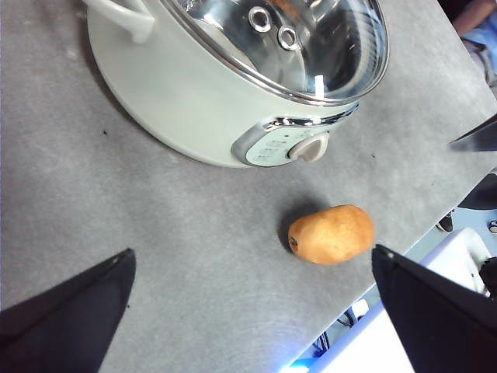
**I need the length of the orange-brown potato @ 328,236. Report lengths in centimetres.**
8.6 cm

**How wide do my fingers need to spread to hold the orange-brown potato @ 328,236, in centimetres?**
5.1 cm

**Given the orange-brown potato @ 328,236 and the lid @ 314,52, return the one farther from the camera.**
The lid

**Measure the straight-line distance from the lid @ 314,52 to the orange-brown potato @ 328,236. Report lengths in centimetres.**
20.5 cm

